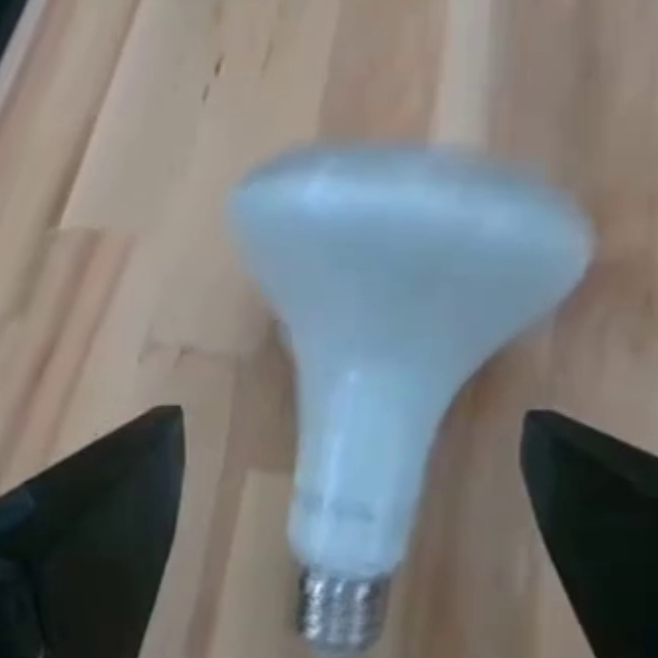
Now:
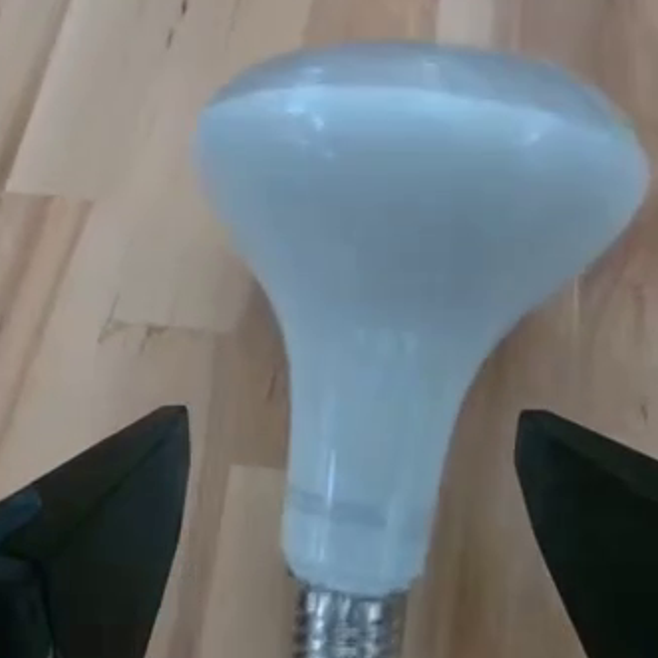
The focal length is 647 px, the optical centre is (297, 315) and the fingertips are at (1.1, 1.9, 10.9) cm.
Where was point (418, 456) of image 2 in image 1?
[401, 465]
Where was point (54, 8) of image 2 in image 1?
[105, 63]
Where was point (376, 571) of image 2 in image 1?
[365, 557]
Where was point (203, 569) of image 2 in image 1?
[221, 558]
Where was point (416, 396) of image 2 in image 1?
[402, 417]
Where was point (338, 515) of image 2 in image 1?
[335, 511]
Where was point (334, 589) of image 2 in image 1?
[330, 573]
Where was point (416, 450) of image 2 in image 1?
[400, 460]
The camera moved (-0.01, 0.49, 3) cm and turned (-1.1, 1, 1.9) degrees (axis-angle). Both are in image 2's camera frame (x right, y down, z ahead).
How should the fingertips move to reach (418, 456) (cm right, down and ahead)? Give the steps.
Same point in image 1: (401, 465)
Lens distortion: small
With the camera's turn undone = (401, 465) rotated by (1.1, -1, -1.9) degrees = (394, 448)
Shift in x = 394 - 418 = -24 px
Pixels from centre = 394 - 297 = 97 px
Depth = (focal length · move right - pixels from centre · move ahead) / shift = (647 · (-0.01) - 97 · 3) / (-24) = (-6.47 - 291) / (-24) = -297.47 / (-24) = 12.4 cm
Right of the camera = (x - centre x) · depth / focal length = (418 - 297) · 12.4 / 647 = 2.3 cm
Down from the camera = (y - centre y) · depth / focal length = (456 - 315) · 12.4 / 647 = 2.7 cm
From the fingertips = (right, down, depth) - fingertips = (2.3, 2.7, 12.4) - (1.1, 1.9, 10.9) = (1.2, 0.8, 1.5) cm
Between the fingers? maybe
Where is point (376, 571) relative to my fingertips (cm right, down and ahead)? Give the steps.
Same point in image 1: (365, 557)
Lens distortion: small
With the camera's turn undone = (365, 557) rotated by (1.1, -1, -1.9) degrees = (361, 540)
Shift in y = 540 - 571 = -31 px
Pixels from centre = 540 - 315 = 225 px
Depth = (focal length · move down - pixels from centre · move ahead) / shift = (647 · 0.49 - 225 · 3) / (-31) = (317.03 - 675) / (-31) = -357.97 / (-31) = 11.5 cm
Right of the camera = (x - centre x) · depth / focal length = (376 - 297) · 11.5 / 647 = 1.4 cm
Down from the camera = (y - centre y) · depth / focal length = (571 - 315) · 11.5 / 647 = 4.6 cm
From the fingertips = (right, down, depth) - fingertips = (1.4, 4.6, 11.5) - (1.1, 1.9, 10.9) = (0.3, 2.7, 0.6) cm
Between the fingers? no
